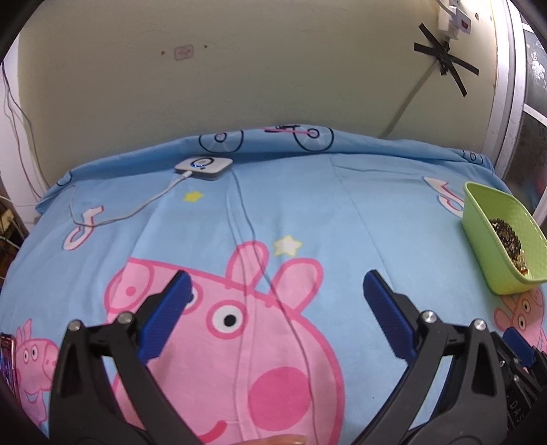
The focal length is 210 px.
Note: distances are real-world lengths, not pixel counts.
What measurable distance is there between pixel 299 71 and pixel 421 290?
35.0 centimetres

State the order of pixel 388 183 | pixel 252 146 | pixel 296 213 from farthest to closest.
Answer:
pixel 252 146, pixel 388 183, pixel 296 213

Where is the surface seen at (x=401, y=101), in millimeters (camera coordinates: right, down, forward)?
(246, -227, 315)

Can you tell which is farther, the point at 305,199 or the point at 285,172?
the point at 285,172

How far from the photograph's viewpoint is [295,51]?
26.4cm

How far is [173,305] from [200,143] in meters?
0.314

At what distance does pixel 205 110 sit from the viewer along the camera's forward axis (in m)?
0.319

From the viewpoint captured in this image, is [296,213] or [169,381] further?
[296,213]

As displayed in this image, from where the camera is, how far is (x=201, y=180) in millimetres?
307

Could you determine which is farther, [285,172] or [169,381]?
[285,172]

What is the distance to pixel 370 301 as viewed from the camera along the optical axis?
0.099 metres

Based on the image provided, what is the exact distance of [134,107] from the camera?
0.289m

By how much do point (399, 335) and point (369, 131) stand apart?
0.388m

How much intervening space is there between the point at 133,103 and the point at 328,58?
358mm

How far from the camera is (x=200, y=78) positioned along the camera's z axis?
281mm

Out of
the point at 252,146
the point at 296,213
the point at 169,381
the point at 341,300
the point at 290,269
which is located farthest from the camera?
the point at 252,146

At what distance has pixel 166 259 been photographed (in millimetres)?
194

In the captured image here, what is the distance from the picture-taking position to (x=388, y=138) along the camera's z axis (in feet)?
1.204

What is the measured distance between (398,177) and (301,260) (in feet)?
0.763

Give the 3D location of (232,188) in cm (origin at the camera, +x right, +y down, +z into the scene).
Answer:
(-6.0, -4.1, 29.0)

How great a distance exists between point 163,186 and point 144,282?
0.178 m

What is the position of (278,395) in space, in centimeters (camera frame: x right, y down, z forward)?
(0.1, 11.8, 10.3)

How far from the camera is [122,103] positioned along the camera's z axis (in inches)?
10.90
